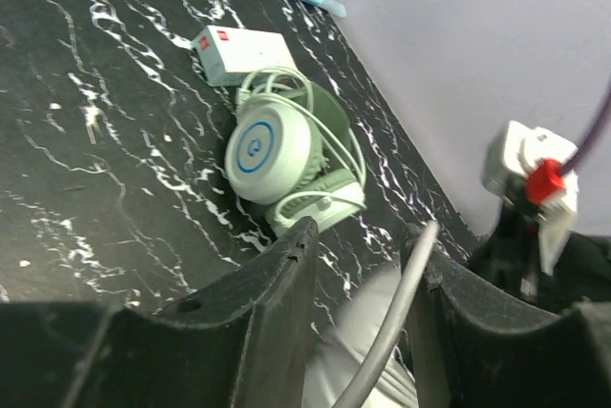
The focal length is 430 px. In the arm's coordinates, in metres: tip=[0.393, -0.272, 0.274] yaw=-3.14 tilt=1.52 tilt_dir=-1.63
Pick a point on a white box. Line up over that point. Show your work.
White box: pixel (235, 50)
Spot straight below the gripper: (88, 345)
Offset right in the picture ≈ 0.027 m
Offset up in the picture ≈ 0.306 m
Picture right, in the arm's axes = (cos(yaw), sin(yaw)) = (cos(-3.14), sin(-3.14)) = (-1.000, -0.002)
Picture up, in the arm's axes = (-sin(yaw), cos(yaw)) = (0.002, -1.000)
Move = offset right × picture right + offset up × picture up = 0.027 × (-1.000, -0.002) + 0.306 × (0.002, -1.000) = (-0.026, -0.306) m
Goal = tip + move = (0.393, -0.272) + (-0.026, -0.306) = (0.367, -0.578) m
Distance to move = √((-0.026)² + (-0.306)²) = 0.307 m
Lined up to begin with (within 0.02 m)? 0.307 ≥ 0.02, so no
